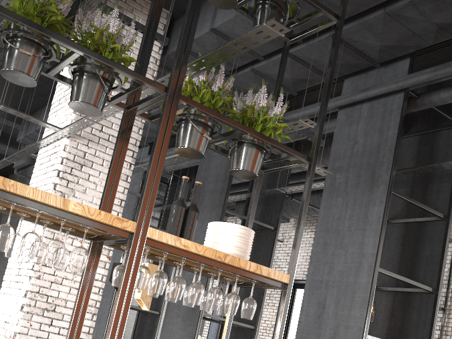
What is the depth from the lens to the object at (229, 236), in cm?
416.9
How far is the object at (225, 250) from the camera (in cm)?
415.3
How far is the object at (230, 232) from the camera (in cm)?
417.3
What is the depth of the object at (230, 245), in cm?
415.9
